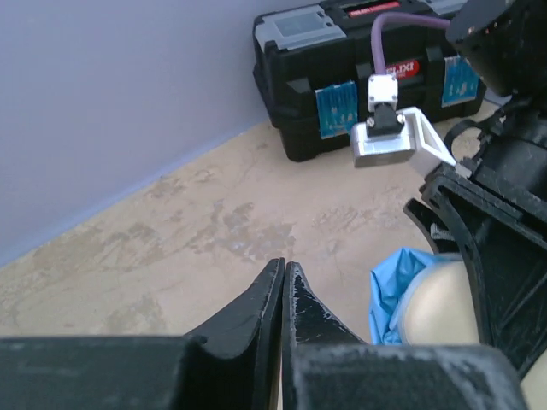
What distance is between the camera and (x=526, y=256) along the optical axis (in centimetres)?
18.5

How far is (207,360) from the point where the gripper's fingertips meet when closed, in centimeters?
10.8

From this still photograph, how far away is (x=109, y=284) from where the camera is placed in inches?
22.47

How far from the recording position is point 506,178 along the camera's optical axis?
0.691 ft

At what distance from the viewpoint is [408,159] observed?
0.830ft

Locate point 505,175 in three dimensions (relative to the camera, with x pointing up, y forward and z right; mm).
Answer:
(18, 212, 141)

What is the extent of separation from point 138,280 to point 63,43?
0.36m

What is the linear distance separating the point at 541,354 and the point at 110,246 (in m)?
0.60

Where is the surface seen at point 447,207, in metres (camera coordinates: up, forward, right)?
(-0.001, 0.194, 0.095)

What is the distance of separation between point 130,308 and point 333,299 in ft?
0.94

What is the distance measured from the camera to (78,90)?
587 mm

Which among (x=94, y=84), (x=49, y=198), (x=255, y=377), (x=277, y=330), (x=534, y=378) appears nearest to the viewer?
(x=255, y=377)

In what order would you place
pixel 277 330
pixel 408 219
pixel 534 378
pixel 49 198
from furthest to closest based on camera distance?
pixel 49 198 > pixel 408 219 > pixel 534 378 > pixel 277 330

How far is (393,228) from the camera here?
0.55 meters

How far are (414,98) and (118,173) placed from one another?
54.3 cm

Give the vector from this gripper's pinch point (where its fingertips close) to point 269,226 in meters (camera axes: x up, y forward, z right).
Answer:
(-0.010, 0.442, -0.010)

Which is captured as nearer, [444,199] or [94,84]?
[444,199]

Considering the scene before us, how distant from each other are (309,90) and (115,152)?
35.9cm

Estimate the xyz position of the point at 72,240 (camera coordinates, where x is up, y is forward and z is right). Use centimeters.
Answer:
(-6.0, 65.0, -33.9)

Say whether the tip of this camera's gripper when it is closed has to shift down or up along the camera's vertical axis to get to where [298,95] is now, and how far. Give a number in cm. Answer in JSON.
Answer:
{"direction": "up", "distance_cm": 19.2}

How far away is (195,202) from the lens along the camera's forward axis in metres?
0.66

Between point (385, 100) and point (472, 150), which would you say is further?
point (472, 150)

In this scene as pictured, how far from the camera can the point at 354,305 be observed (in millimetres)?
476

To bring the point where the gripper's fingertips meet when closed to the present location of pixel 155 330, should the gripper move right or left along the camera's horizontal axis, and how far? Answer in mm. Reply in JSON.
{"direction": "left", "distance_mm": 162}

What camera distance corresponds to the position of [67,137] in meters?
0.61

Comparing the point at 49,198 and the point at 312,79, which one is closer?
the point at 312,79

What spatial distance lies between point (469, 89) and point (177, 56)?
0.50 m
